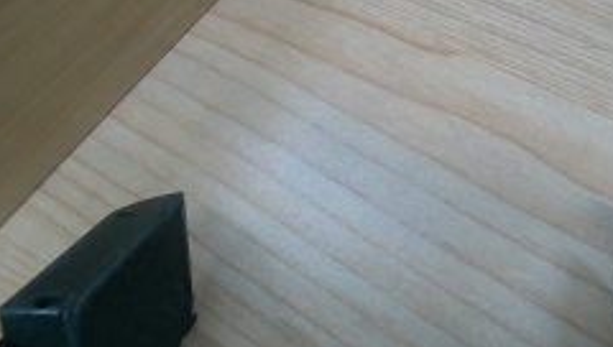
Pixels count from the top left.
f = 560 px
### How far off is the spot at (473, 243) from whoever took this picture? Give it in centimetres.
About 11.4 centimetres.

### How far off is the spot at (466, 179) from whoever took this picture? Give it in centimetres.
About 12.2 centimetres.

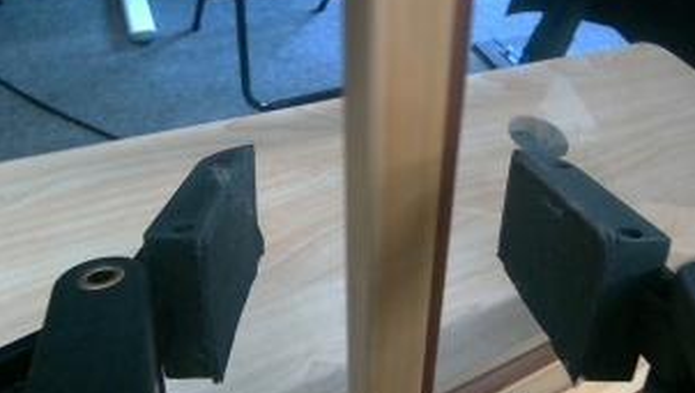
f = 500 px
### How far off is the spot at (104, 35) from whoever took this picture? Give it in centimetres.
About 130.6 centimetres.

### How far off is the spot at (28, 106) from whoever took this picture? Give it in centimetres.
About 111.5 centimetres.

